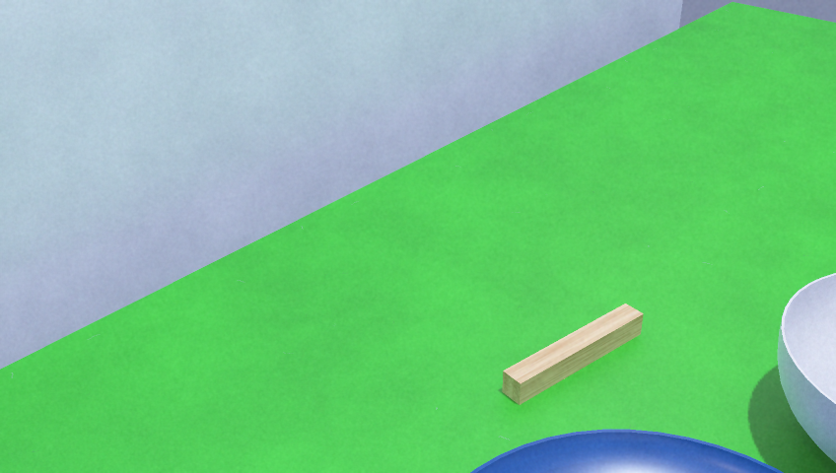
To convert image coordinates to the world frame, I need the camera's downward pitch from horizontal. 31 degrees
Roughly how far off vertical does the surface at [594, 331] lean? 90 degrees
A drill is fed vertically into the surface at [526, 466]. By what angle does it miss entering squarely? 36 degrees
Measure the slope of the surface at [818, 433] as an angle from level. 71 degrees
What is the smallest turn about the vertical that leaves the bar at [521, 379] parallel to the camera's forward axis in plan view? 53 degrees
